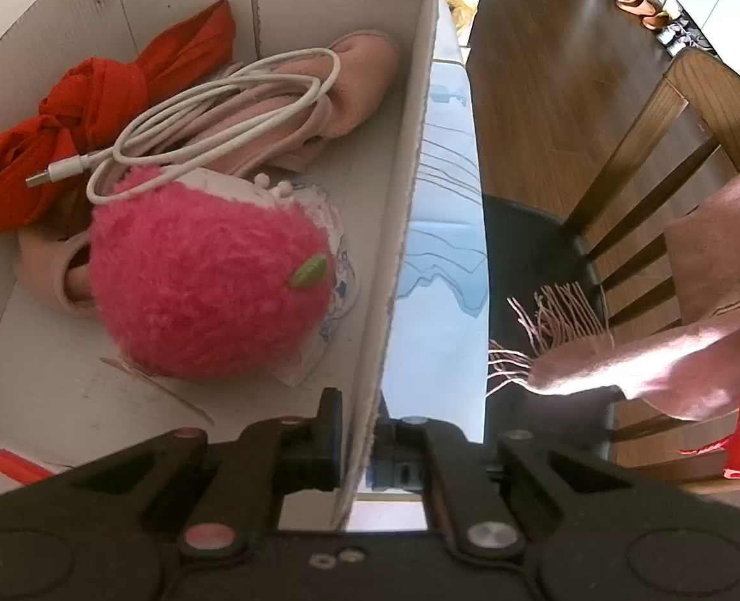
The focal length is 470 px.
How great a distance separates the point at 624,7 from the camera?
1.756 meters

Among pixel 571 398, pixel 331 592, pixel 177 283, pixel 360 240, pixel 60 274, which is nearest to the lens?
pixel 331 592

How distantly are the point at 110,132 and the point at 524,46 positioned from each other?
1.709m

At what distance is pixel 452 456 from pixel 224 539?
4.4 centimetres

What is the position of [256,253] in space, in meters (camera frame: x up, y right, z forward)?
(0.015, -0.036, 0.149)

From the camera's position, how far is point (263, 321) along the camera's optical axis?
0.501ft

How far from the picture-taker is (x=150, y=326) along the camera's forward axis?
0.143 meters

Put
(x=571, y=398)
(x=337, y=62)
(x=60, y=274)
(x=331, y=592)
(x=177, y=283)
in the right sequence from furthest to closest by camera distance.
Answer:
(x=571, y=398)
(x=337, y=62)
(x=60, y=274)
(x=177, y=283)
(x=331, y=592)

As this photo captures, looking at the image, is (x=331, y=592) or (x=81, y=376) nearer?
(x=331, y=592)

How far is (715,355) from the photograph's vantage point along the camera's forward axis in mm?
354

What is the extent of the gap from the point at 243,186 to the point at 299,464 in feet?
0.358

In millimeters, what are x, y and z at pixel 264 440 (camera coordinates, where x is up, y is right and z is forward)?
(-27, -20, 88)

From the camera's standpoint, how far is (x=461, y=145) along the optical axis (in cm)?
29.6

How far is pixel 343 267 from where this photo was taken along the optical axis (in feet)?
0.775

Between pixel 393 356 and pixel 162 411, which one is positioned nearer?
pixel 162 411

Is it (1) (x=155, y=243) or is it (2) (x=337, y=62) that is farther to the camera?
(2) (x=337, y=62)

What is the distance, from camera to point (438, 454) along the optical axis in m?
0.084

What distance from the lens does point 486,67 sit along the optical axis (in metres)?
1.429

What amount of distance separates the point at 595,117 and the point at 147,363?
1607 mm

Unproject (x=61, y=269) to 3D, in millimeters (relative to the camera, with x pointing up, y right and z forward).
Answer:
(14, -142, 188)

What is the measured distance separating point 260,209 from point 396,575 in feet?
0.431

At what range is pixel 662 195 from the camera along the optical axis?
494 mm

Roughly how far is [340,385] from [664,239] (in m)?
0.474
